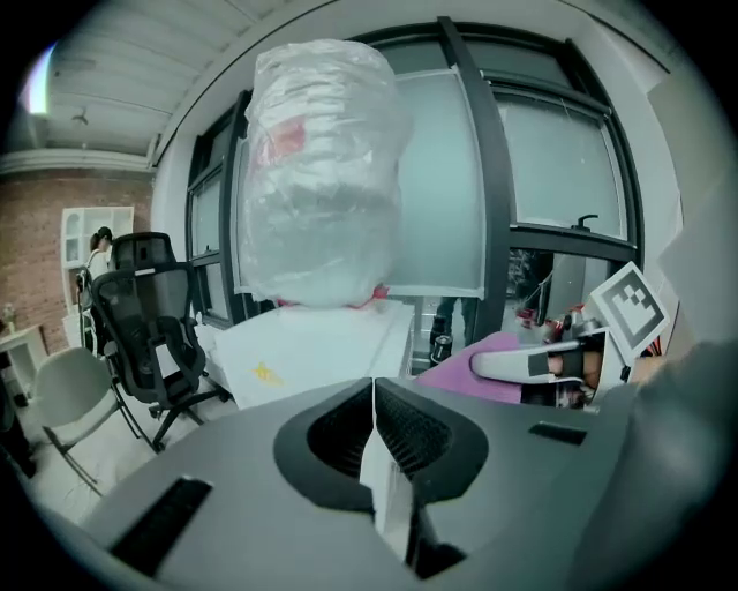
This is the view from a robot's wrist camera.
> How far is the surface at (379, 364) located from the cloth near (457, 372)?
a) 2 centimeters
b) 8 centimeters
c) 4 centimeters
b
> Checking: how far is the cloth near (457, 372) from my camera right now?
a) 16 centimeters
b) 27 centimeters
a
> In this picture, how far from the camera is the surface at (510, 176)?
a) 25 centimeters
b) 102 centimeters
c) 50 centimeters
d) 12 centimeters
c
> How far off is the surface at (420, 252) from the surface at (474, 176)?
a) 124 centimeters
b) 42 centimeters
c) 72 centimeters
b
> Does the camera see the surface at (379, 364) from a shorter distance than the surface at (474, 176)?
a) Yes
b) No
a
